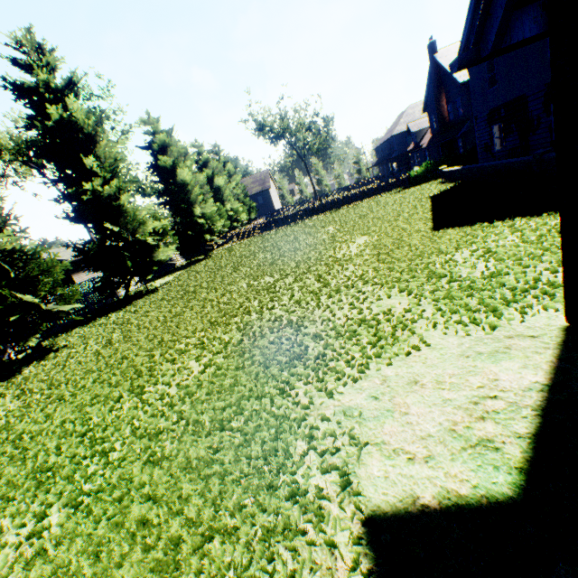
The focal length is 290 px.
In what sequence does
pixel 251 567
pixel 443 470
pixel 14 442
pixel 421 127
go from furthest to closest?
pixel 421 127, pixel 14 442, pixel 443 470, pixel 251 567

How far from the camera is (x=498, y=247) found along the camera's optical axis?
20.7 ft

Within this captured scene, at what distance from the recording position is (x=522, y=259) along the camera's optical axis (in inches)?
214

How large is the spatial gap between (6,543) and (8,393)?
6939mm

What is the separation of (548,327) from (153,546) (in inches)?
197

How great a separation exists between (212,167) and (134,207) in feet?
75.3

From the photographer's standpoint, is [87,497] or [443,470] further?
[87,497]

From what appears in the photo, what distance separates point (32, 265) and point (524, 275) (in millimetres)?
14713

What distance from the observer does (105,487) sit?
11.1 feet

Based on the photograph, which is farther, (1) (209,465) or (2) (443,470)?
(1) (209,465)

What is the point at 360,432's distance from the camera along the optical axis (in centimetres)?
303

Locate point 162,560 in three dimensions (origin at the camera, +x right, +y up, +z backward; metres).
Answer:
(-1.06, -2.27, -2.42)

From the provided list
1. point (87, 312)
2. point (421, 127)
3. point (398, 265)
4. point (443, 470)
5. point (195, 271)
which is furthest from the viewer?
point (421, 127)

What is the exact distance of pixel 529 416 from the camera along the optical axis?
2.59 m

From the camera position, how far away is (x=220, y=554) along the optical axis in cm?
232

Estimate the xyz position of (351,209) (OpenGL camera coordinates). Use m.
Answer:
(5.12, 6.53, -23.59)

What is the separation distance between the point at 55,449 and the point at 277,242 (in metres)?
16.2

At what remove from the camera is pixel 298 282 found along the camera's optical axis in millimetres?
8773

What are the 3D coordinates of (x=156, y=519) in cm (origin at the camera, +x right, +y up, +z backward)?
(-127, -222, -278)

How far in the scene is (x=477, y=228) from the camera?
317 inches

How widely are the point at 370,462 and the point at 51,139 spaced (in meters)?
19.3

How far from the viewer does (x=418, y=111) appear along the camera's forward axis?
52844 millimetres

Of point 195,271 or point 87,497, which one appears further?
point 195,271
